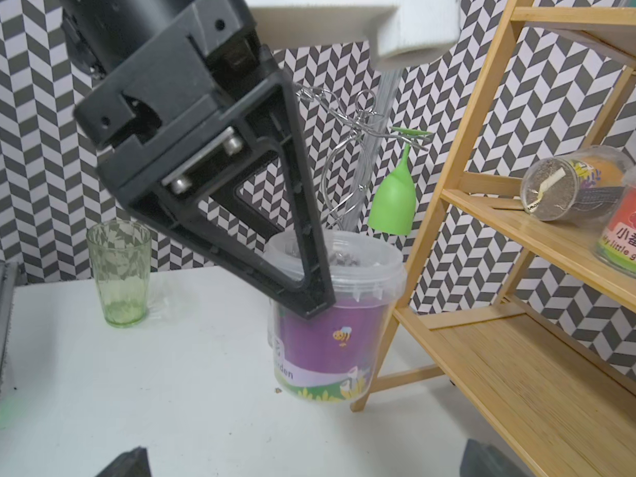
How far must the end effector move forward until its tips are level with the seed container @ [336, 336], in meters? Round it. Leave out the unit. 0.06
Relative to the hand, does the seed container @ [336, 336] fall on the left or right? right
